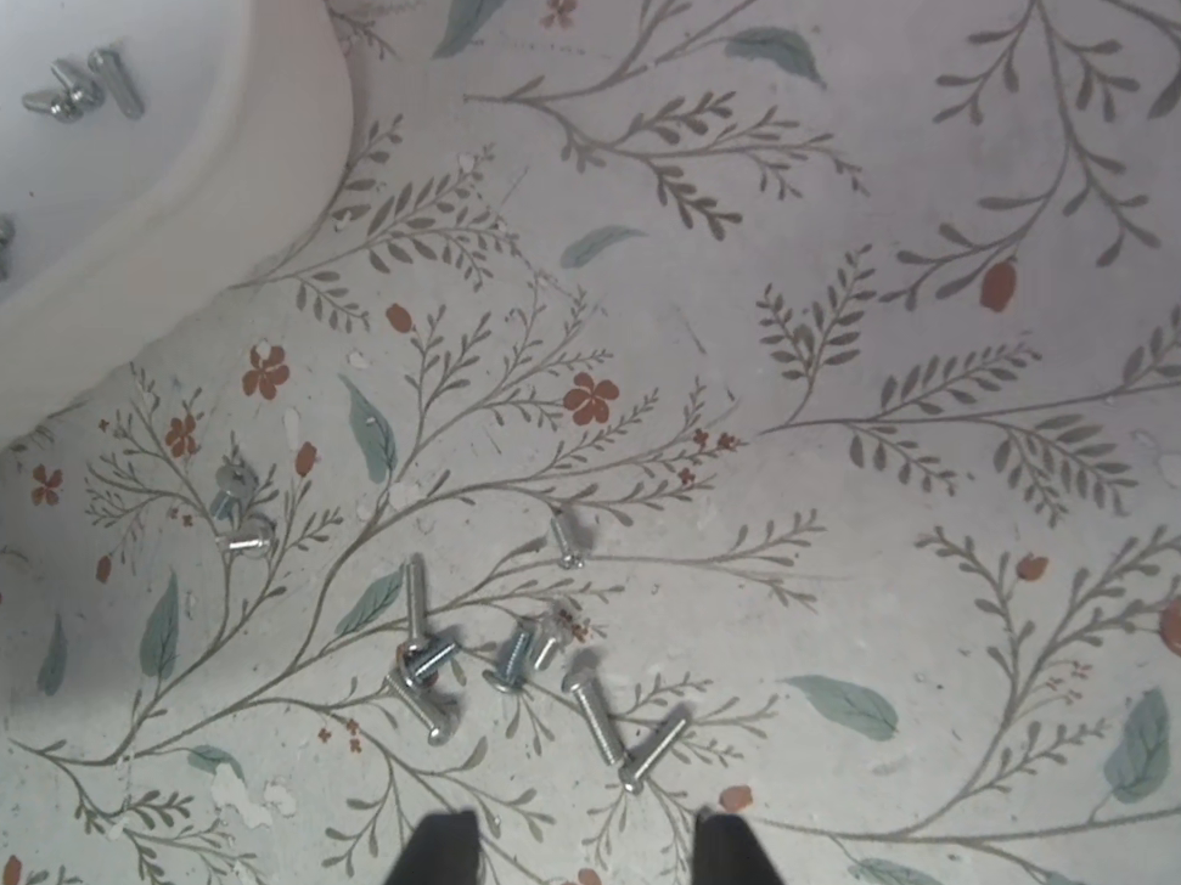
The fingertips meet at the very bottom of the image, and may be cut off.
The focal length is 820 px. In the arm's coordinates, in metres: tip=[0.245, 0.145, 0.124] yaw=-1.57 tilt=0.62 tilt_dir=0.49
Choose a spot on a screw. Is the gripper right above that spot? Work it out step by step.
Screw: pixel (675, 726)
Going straight down, the gripper lands at: (732, 653)
Gap right in the image ≈ -0.014 m
Gap up in the image ≈ -0.018 m
Image right, in the arm's axes = (cos(yaw), sin(yaw)) = (cos(-1.57), sin(-1.57)) = (0.001, -1.000)
Image up, in the arm's axes = (-sin(yaw), cos(yaw)) = (1.000, 0.001)
Move = gap right × image right + gap up × image up = -0.014 × (0.001, -1.000) + (-0.018) × (1.000, 0.001) = (-0.018, 0.014) m
New position = tip + move = (0.245, 0.145) + (-0.018, 0.014) = (0.227, 0.159) m
Distance to move = √((-0.018)² + 0.014²) = 0.023 m
Lined up (within 0.02 m)? 0.023 ≥ 0.02, so no
